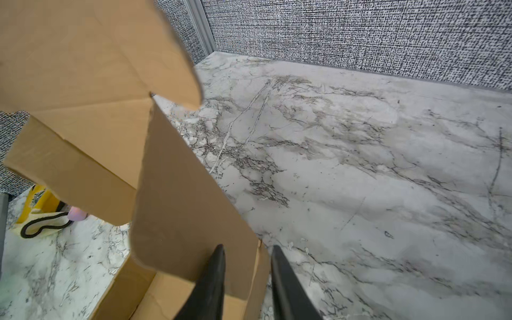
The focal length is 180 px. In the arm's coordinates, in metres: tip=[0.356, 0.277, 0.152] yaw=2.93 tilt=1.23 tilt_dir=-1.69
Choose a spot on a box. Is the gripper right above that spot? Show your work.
Box: pixel (88, 55)
Going straight down, the gripper lands at: (280, 294)
Error right in the image ~ -0.033 m
Error up in the image ~ 0.039 m
Image right, in the arm's axes = (cos(yaw), sin(yaw)) = (cos(2.93), sin(2.93)) = (-0.978, 0.210)
Image up, in the arm's axes = (-sin(yaw), cos(yaw)) = (-0.210, -0.978)
Move = error right * image right + error up * image up = -0.033 * (-0.978, 0.210) + 0.039 * (-0.210, -0.978) = (0.024, -0.045) m
New position = tip + move = (0.356, 0.277) + (0.024, -0.045) = (0.380, 0.232) m
Distance to move = sqrt(0.024**2 + (-0.045)**2) = 0.051 m
Lined up (within 0.02 m)? 0.051 >= 0.02, so no
